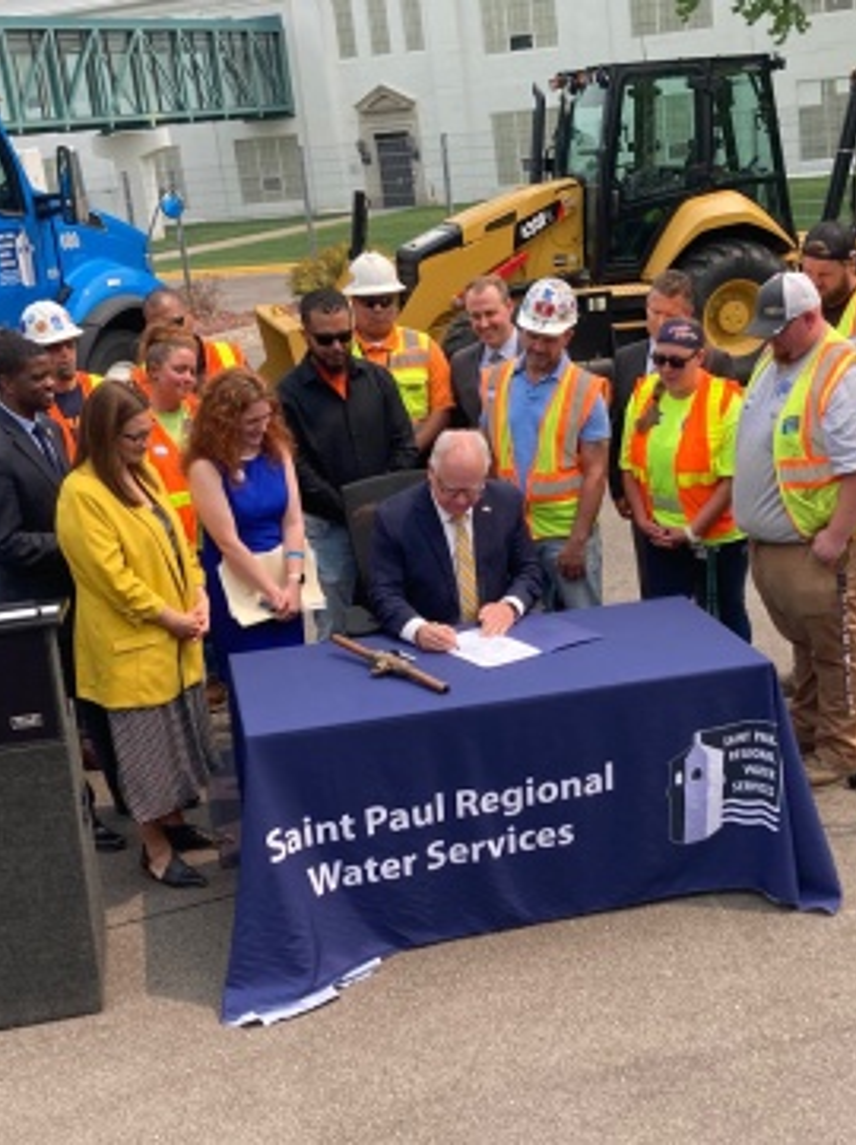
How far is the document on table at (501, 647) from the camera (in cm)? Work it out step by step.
Edge pixels: (456, 639), (539, 654)
True size ~ 26.3 cm
Apparent size = sqrt((539 - 456)**2 + (654 - 639)**2) = 84 px
Focal length ~ 1480 px
Depth = focal length * true size / apparent size = 1480 * 26.3 / 84 = 463.4 cm
